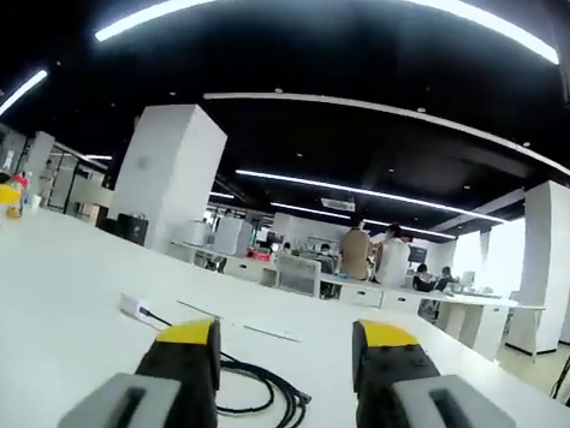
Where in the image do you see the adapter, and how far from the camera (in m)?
(134, 307), 0.363 m

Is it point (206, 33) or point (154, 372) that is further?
point (206, 33)

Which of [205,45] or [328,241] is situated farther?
[328,241]

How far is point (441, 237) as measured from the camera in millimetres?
4997

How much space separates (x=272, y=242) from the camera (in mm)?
4752

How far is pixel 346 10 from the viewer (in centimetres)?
166.4

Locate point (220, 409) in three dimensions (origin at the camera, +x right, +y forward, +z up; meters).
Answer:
(-0.063, 0.189, -0.192)

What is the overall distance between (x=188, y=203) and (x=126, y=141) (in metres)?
1.60

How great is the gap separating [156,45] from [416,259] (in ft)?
18.54

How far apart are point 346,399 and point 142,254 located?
109.7cm

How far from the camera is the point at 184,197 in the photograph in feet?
10.83

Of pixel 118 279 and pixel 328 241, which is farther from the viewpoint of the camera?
pixel 328 241

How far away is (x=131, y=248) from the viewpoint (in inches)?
44.52

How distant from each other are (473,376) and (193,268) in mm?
1116

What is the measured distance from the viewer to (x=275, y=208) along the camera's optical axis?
4.84 metres

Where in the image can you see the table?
(19, 316)

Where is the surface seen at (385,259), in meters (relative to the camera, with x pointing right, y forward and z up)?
(1.360, 3.229, -0.613)

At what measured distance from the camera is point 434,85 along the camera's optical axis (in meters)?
2.19

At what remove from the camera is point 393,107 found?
2479 mm
